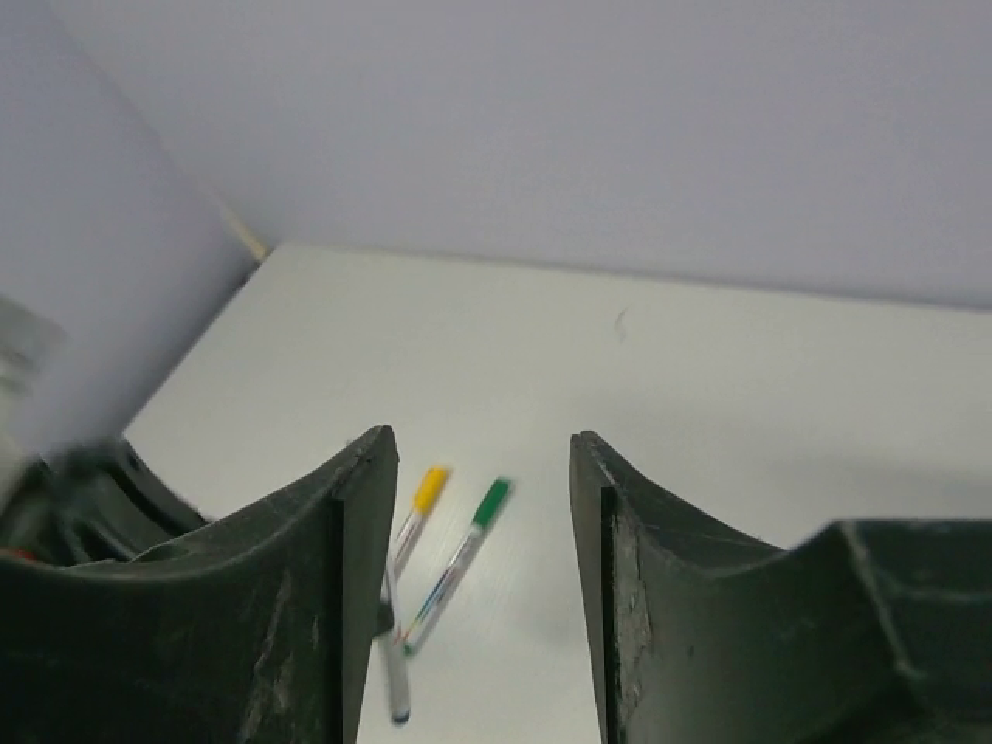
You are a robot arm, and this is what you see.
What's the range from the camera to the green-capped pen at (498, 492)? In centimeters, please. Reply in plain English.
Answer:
The depth is 46.5 cm.
